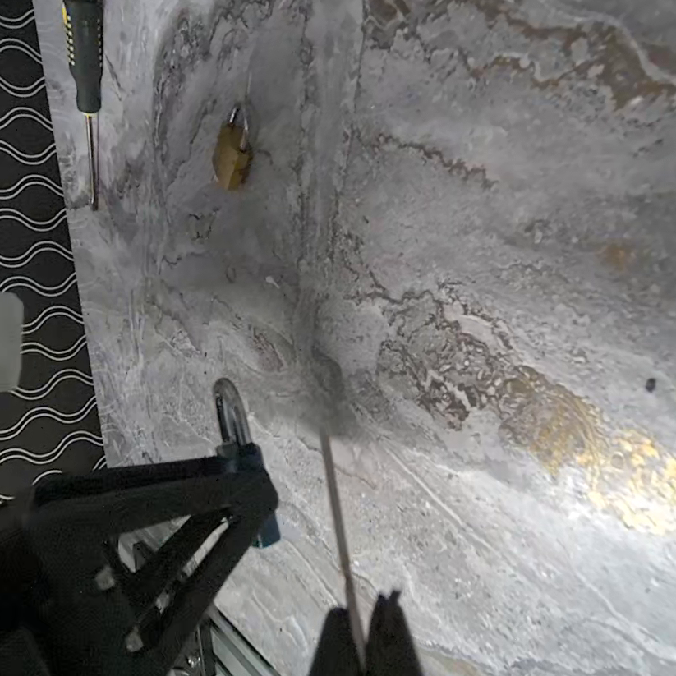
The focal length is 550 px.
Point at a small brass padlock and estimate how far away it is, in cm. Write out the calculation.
Location: (232, 146)
Edge pixels: (225, 188), (243, 110)
Span in pixels = √((243 − 225)² + (188 − 110)²) = 80 px
True span ≈ 4.0 cm
Depth = focal length × true span / span in pixels = 550 × 4.0 / 80 = 27.5 cm
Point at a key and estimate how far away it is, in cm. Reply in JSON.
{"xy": [335, 501], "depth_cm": 27.3}
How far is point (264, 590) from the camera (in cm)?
36.0
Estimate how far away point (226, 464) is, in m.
0.22
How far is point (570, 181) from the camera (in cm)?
14.9
